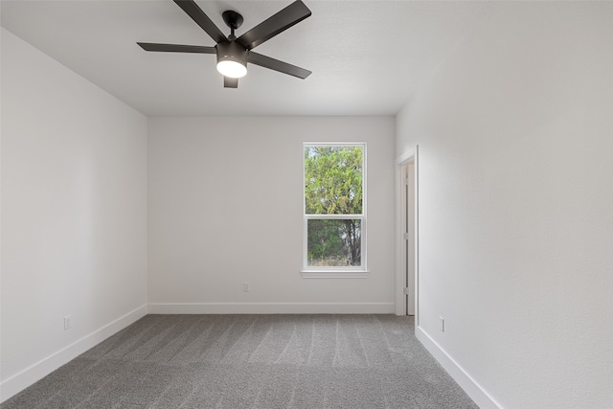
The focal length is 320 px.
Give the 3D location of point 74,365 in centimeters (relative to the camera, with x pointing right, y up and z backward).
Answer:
(-203, -141, -283)

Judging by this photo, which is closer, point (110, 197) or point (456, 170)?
point (456, 170)

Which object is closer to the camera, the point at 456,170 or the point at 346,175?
the point at 456,170

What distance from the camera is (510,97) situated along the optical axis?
185cm

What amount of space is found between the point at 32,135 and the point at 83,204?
810 mm

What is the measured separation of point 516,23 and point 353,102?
2.08m

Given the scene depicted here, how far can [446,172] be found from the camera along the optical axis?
8.87ft

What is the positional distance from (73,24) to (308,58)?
169cm

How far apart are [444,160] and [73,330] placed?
367cm

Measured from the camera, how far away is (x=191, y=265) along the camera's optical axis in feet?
14.2

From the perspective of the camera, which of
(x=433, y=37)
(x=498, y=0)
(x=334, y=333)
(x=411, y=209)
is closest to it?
(x=498, y=0)

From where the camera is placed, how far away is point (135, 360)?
2.92 m

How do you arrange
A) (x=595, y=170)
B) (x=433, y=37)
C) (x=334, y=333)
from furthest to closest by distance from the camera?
1. (x=334, y=333)
2. (x=433, y=37)
3. (x=595, y=170)

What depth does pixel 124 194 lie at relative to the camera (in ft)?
12.6

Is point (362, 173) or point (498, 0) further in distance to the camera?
point (362, 173)

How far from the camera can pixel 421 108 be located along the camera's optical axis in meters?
3.27

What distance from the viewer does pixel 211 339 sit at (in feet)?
11.2

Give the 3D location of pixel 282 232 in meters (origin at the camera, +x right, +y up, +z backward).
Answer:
(-0.33, -0.37, -4.32)

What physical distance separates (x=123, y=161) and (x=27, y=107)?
134 centimetres

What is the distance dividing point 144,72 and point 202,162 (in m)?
1.52

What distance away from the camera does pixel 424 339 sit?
3211 millimetres

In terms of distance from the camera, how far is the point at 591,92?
1338 mm

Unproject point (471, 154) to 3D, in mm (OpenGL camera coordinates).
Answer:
(1172, 353, -2291)
